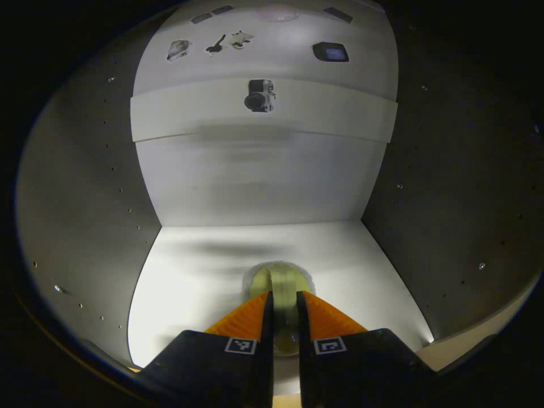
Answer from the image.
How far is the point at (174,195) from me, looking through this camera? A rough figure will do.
Estimated at 24 cm.

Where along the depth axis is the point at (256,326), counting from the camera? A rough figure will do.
That's 8 cm.

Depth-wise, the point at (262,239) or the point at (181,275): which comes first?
The point at (181,275), I think.

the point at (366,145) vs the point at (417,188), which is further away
My answer is the point at (366,145).

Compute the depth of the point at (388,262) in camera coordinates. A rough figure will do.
Depth: 22 cm.

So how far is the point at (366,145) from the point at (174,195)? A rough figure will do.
Estimated: 29 cm.

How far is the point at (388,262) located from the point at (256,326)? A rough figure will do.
About 23 cm, straight-line.

